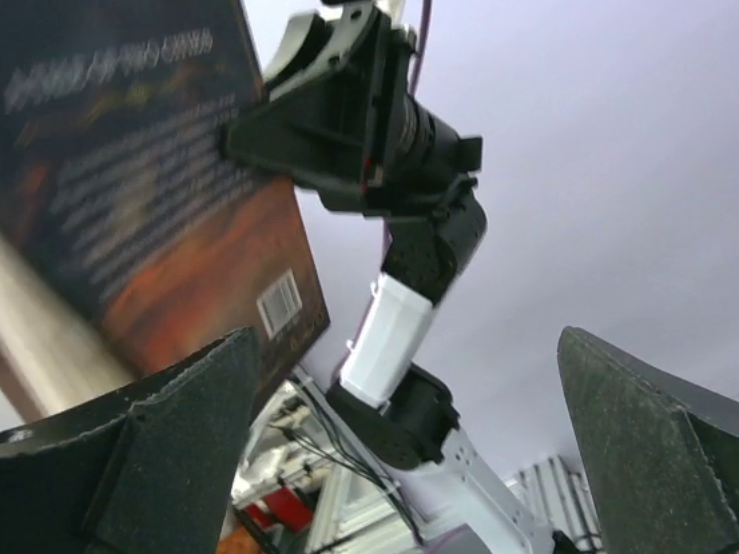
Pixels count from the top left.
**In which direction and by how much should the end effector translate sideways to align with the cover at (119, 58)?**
Left 10.4 centimetres

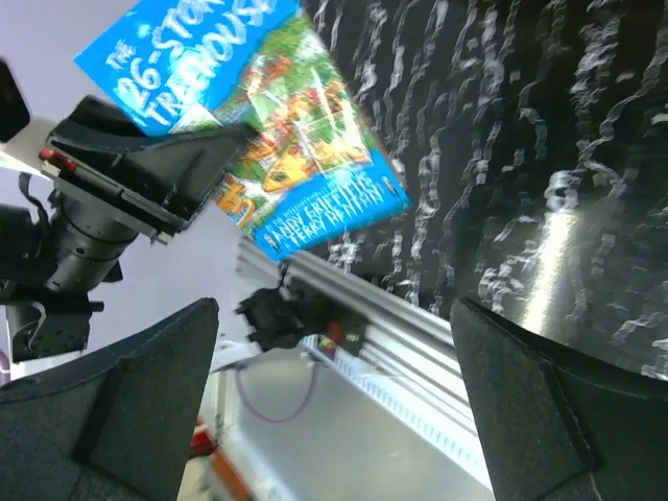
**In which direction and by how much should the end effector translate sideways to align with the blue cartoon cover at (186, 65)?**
Left 8.9 centimetres

